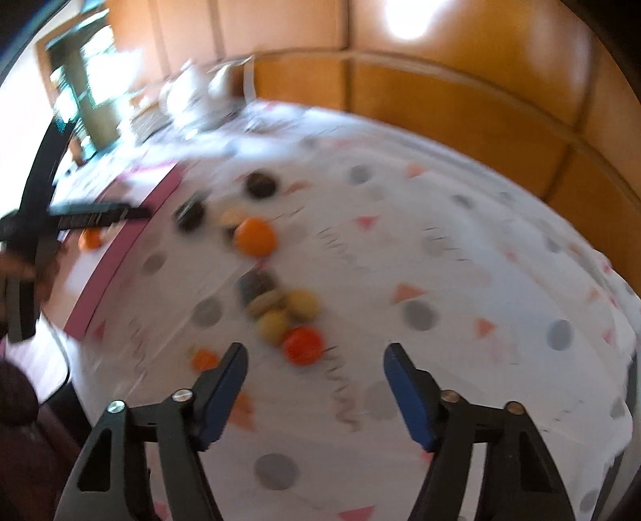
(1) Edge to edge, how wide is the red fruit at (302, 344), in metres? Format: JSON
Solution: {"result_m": 0.031}
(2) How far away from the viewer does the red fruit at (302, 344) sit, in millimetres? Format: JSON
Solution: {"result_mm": 170}
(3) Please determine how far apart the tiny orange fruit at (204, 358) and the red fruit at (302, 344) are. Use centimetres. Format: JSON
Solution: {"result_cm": 7.5}
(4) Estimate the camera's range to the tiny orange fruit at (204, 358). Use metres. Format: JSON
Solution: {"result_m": 0.165}
